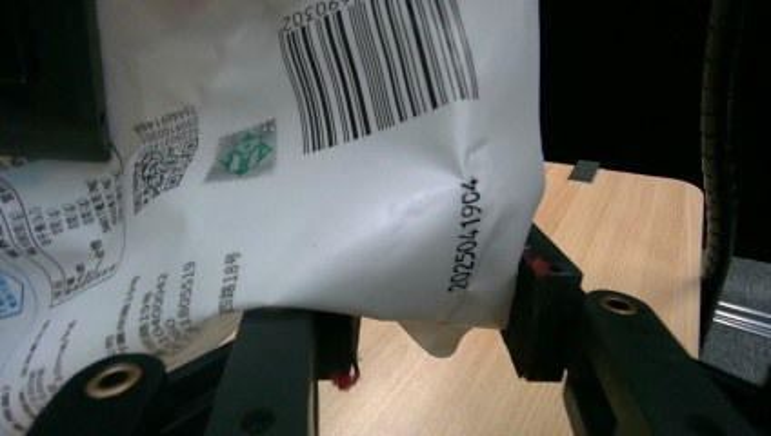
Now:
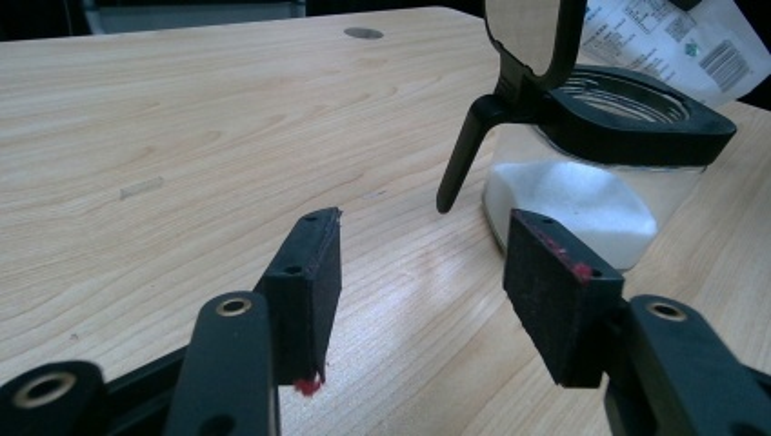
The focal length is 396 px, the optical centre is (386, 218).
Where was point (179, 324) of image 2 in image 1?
out of view
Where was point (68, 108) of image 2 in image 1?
out of view
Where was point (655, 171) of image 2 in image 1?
out of view
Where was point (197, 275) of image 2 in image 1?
out of view
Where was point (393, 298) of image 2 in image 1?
out of view
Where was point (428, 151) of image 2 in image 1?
hidden
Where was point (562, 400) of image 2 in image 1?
out of view
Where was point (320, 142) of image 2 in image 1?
out of view
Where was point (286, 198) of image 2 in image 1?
out of view
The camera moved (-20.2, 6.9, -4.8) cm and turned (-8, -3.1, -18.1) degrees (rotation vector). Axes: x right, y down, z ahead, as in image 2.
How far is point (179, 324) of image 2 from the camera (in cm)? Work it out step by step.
Match in image 1: out of view, so can't triangulate
Depth by eye ~ 15.2 cm
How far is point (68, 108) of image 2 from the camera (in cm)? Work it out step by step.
Match in image 1: out of view, so can't triangulate
Depth by eye ~ 26.9 cm
